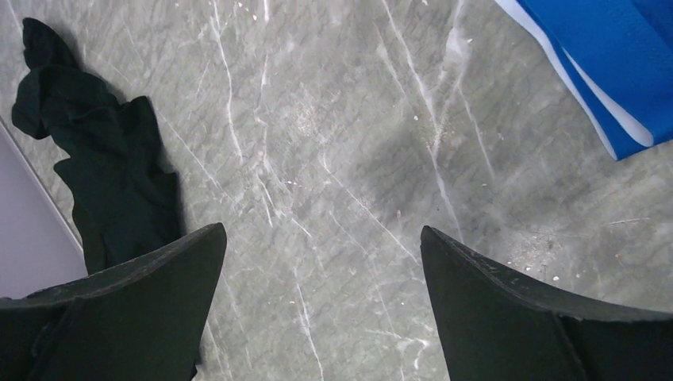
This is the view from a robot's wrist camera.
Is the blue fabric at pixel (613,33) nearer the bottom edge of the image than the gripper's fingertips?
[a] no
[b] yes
a
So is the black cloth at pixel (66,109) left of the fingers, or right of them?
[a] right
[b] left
b
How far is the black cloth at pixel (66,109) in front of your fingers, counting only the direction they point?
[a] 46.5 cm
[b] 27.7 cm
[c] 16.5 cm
c
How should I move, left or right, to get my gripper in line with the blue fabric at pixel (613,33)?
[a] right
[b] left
a
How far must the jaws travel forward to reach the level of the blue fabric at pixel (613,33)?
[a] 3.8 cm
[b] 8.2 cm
b
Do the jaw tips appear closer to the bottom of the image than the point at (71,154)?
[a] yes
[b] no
a
